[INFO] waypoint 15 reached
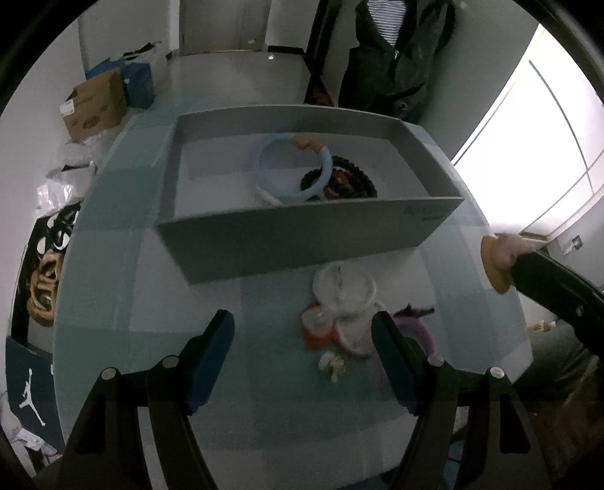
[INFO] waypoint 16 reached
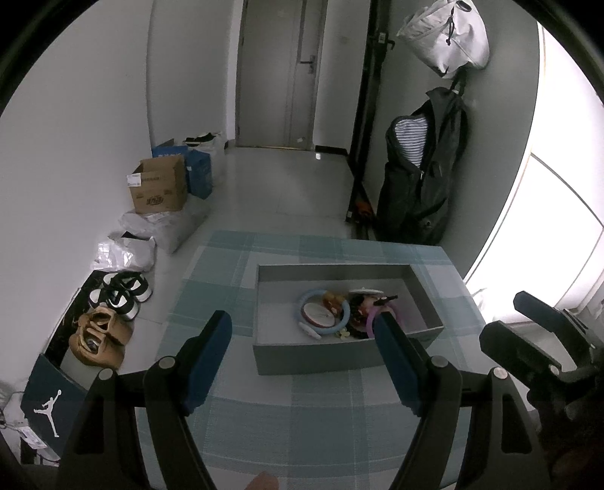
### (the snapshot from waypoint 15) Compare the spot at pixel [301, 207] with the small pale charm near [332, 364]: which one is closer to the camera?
Going with the spot at pixel [301, 207].

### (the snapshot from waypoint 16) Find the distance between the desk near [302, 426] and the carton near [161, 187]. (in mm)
The distance is about 1062 mm.

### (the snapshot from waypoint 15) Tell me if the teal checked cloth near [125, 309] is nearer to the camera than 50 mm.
Nope

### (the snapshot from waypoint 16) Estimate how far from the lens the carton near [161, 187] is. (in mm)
It's 880 mm away.

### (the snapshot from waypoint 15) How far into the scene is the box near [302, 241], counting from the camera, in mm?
Looks like 122 mm.

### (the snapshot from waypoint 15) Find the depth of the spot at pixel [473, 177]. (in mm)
Roughly 421 mm from the viewpoint.

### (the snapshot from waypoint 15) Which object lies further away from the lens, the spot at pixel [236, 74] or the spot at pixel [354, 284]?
The spot at pixel [236, 74], I'd say.

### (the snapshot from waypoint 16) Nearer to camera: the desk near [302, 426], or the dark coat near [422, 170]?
Pretty sure it's the desk.

